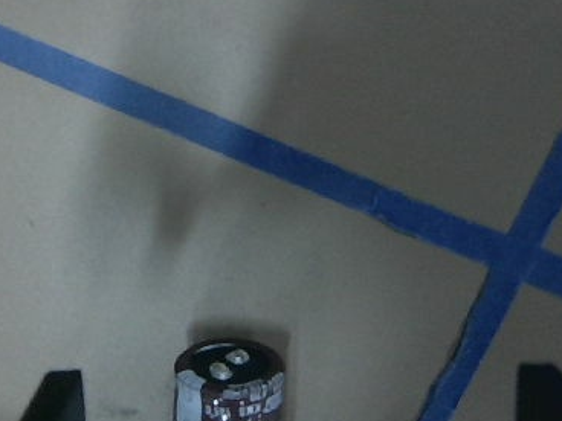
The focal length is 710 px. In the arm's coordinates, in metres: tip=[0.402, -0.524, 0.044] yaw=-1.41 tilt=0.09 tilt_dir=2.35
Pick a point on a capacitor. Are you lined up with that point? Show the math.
Capacitor: at (231, 420)
Spot straight below the gripper: (293, 305)
Offset right in the image ≈ -0.015 m
Offset up in the image ≈ -0.020 m
Image right, in the arm's axes = (cos(yaw), sin(yaw)) = (cos(-1.41), sin(-1.41)) = (0.160, -0.987)
Image up, in the arm's axes = (-sin(yaw), cos(yaw)) = (0.987, 0.160)
Move = offset right * image right + offset up * image up = -0.015 * (0.160, -0.987) + (-0.020) * (0.987, 0.160) = (-0.022, 0.012) m
Target = tip + move = (0.402, -0.524) + (-0.022, 0.012) = (0.380, -0.512) m
Distance to move = sqrt((-0.022)^2 + 0.012^2) = 0.025 m
Lined up (within 0.02 m)? 0.025 >= 0.02, so no
